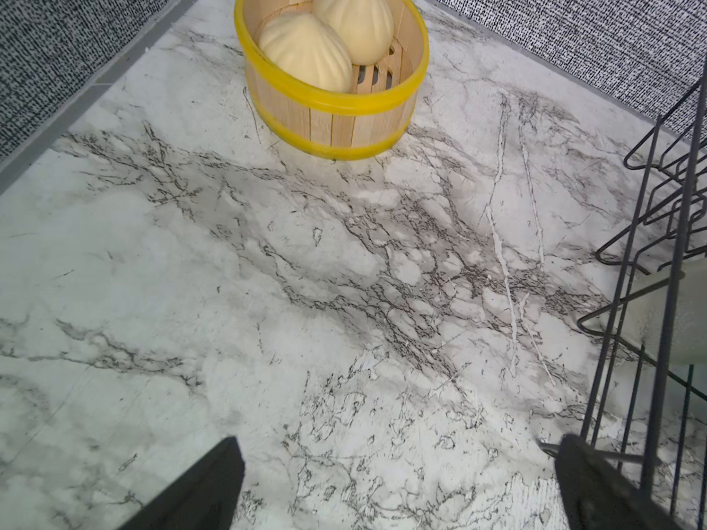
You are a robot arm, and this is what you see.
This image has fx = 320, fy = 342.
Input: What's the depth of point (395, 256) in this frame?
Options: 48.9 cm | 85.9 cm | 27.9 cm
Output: 27.9 cm
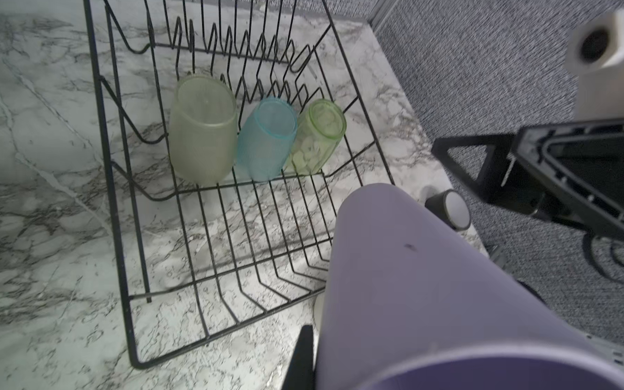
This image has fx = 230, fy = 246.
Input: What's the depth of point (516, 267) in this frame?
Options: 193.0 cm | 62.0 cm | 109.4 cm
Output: 62.0 cm
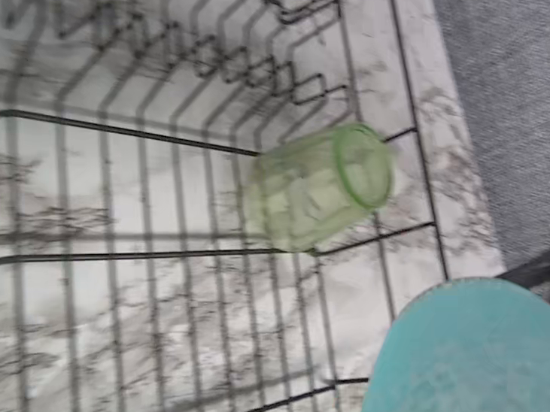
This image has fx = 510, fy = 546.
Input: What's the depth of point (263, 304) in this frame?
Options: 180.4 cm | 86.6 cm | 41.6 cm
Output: 41.6 cm
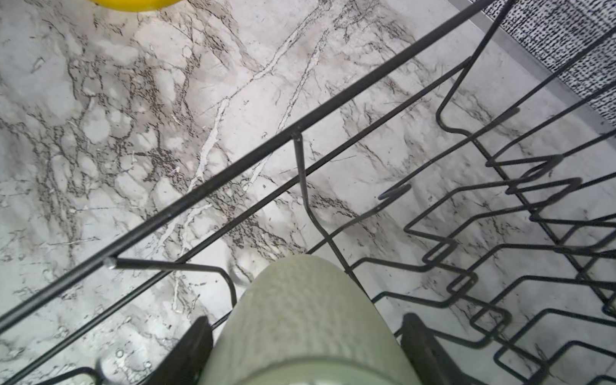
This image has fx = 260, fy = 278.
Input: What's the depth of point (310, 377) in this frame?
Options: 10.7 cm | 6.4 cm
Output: 6.4 cm
